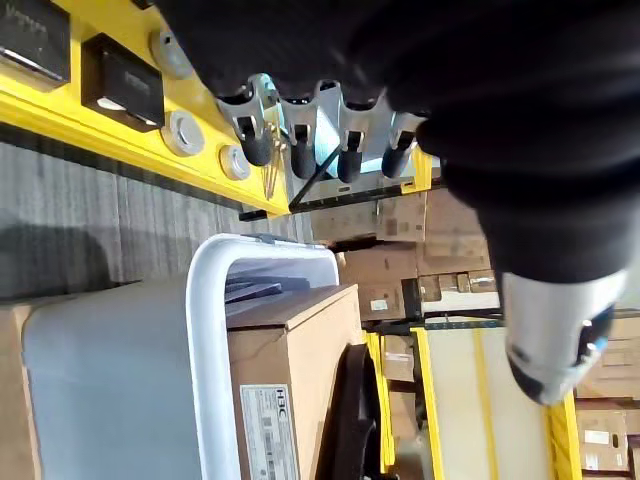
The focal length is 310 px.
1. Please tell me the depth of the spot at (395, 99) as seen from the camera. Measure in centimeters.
Roughly 7.2 cm
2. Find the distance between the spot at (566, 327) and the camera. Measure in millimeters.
Roughly 107 mm
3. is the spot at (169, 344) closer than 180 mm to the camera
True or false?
False
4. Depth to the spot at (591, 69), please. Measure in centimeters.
Roughly 6.9 cm
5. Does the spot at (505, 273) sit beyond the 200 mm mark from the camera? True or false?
False
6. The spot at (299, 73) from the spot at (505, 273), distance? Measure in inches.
Roughly 3.3 in
